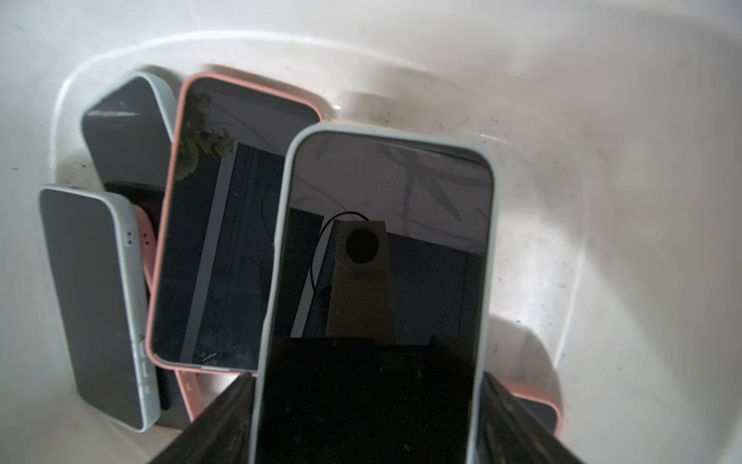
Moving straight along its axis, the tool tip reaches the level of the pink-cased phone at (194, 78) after 87 mm.
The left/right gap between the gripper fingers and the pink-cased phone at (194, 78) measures 86 mm to the left.
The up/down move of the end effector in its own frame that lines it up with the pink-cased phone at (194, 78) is 95 mm up.
